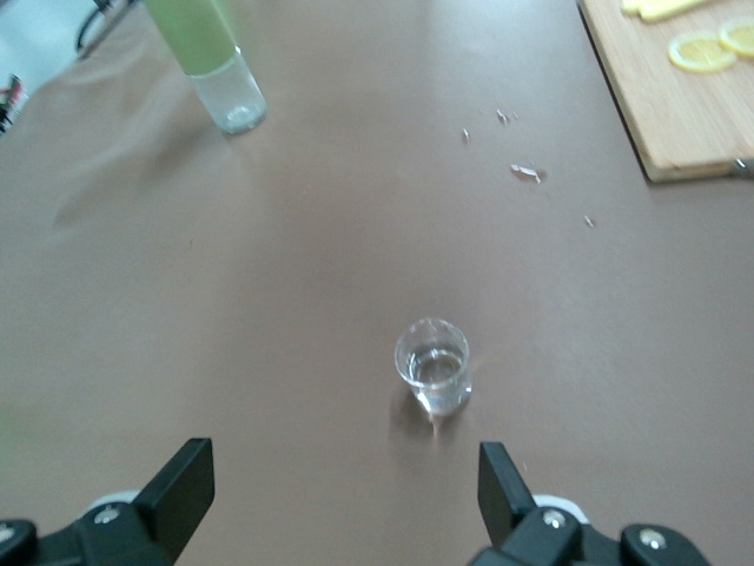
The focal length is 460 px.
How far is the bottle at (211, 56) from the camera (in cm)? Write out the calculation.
Actual size ≈ 6.8 cm
Opposite edges: (183, 72), (235, 43)
Apparent size = √((235 − 183)² + (72 − 43)²) = 60 px
Distance from the camera = focal length × actual size ÷ apparent size = 460 × 6.8 ÷ 60 = 52.1 cm
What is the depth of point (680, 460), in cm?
28.1
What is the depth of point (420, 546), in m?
0.29
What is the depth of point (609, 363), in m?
0.32
